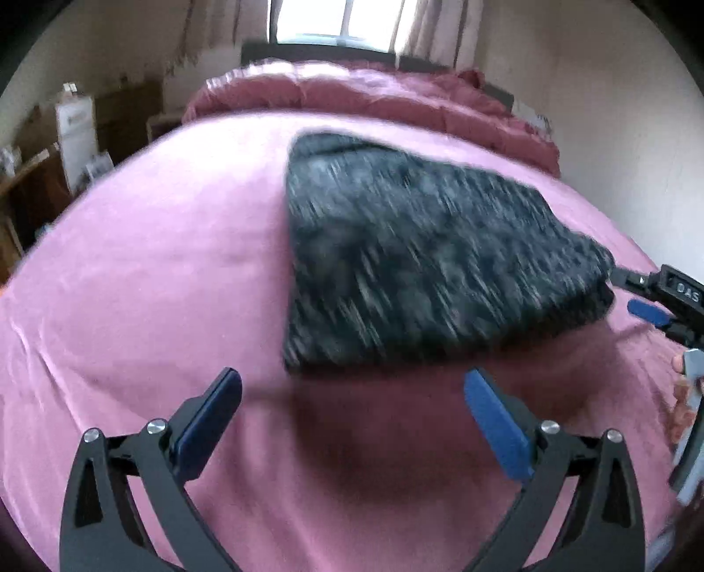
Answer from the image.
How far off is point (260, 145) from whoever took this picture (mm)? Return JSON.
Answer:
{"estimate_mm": 407}
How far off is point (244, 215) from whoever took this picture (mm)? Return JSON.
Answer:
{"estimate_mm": 229}
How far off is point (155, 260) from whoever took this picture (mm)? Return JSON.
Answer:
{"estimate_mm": 168}
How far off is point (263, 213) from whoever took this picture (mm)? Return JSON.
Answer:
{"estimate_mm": 234}
